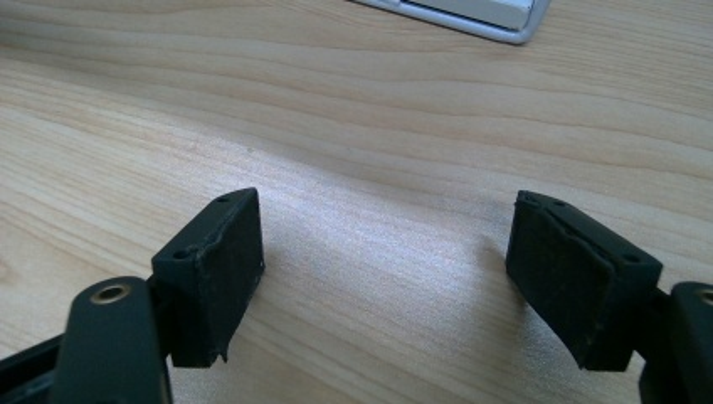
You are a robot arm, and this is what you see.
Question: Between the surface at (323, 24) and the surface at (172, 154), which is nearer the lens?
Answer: surface at (172, 154)

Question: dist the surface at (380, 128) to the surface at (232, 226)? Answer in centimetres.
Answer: 7

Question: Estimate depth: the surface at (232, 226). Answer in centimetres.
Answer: 7

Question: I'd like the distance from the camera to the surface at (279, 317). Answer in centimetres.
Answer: 10

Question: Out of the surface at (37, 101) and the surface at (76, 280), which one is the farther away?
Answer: surface at (37, 101)

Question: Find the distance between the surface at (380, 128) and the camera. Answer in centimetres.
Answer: 13

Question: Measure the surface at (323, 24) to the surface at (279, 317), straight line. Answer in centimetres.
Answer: 12

